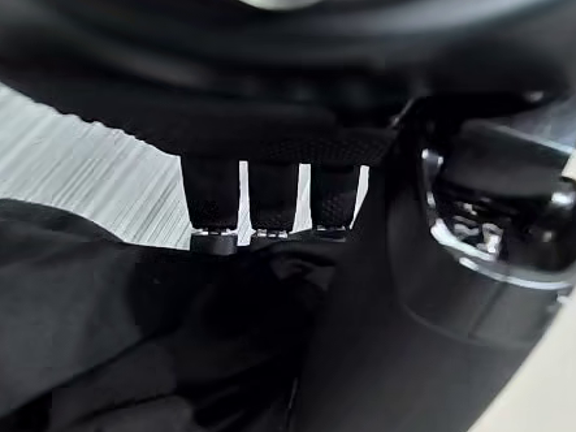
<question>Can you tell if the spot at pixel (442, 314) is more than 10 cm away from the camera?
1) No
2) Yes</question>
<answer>1</answer>
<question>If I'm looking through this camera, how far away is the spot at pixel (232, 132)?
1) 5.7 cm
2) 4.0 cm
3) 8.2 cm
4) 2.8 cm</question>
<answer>3</answer>
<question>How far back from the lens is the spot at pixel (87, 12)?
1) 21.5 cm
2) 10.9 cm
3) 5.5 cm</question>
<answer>3</answer>
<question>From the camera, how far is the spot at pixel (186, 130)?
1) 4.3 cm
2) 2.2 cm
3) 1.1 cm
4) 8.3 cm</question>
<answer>4</answer>
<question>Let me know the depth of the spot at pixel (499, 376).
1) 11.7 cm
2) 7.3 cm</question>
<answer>2</answer>
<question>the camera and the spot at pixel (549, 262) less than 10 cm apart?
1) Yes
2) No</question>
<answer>1</answer>
